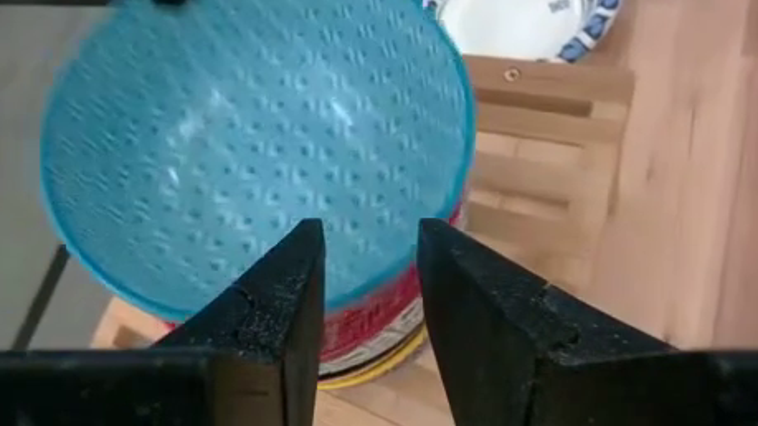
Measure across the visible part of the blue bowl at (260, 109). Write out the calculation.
Actual size ≈ 12.3 cm
Edge pixels: (41, 148), (473, 119)
Size in pixels = √((473 − 41)² + (148 − 119)²) = 433 px
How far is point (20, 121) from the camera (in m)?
2.29
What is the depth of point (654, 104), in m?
0.42
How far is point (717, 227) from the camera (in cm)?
36.3
